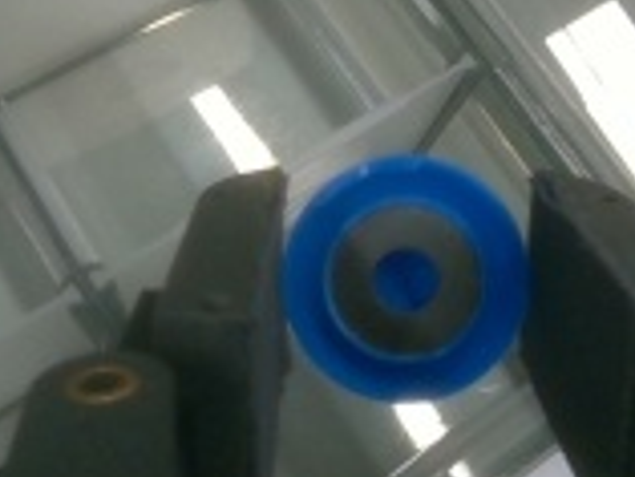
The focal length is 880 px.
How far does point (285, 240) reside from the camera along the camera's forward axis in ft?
0.300

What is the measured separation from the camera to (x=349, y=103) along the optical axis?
0.164 metres

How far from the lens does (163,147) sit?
15.7 centimetres

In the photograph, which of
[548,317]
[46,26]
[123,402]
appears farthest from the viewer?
[46,26]

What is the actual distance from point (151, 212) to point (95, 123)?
19mm

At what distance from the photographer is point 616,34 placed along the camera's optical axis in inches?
6.88

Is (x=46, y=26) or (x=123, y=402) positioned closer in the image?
(x=123, y=402)

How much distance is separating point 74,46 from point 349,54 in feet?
0.166

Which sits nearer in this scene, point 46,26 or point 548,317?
point 548,317

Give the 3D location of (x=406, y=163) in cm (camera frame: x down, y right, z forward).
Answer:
(-0.8, 0.9, 8.8)

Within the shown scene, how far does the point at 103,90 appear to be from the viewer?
158 millimetres

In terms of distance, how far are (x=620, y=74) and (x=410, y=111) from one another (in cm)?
7.0

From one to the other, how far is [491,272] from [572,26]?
103 millimetres

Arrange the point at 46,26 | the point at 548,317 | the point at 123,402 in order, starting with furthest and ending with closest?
the point at 46,26
the point at 548,317
the point at 123,402

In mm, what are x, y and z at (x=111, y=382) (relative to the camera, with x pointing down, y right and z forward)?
(11, -16, 68)

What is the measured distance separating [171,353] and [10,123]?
93mm

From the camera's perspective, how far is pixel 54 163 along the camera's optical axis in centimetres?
15.3

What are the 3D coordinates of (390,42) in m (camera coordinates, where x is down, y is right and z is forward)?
(-0.038, 0.014, 0.167)

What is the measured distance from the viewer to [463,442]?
151 millimetres

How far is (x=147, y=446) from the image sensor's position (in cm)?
6.0

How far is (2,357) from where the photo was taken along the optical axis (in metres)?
0.117

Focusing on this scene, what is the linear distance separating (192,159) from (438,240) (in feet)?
0.260

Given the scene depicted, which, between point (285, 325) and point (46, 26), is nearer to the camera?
point (285, 325)
